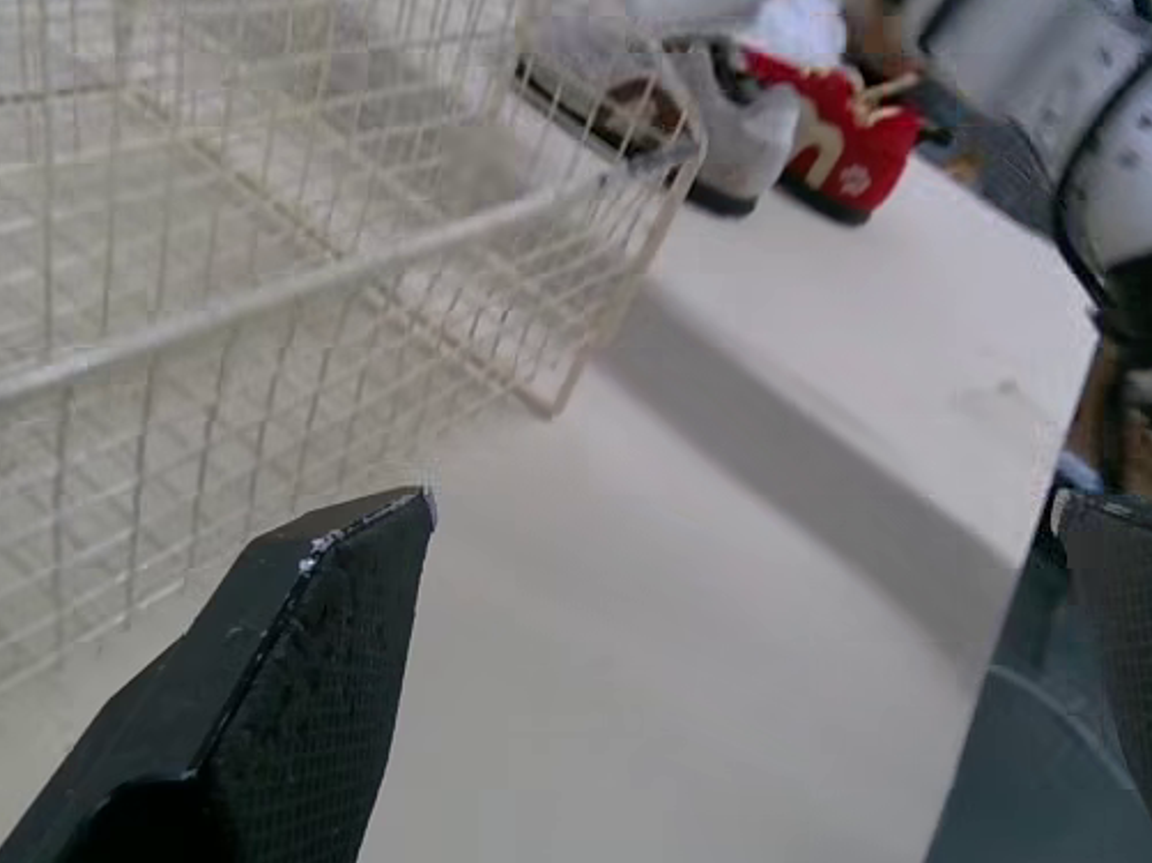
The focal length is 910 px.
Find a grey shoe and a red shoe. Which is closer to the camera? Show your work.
Grey shoe: pixel (757, 134), depth ≈ 45.0 cm
Red shoe: pixel (854, 141), depth ≈ 51.3 cm
Comparison: 45.0 < 51.3
Closer: grey shoe
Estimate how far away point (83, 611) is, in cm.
19.9
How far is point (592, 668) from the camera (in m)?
0.248
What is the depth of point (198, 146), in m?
0.323
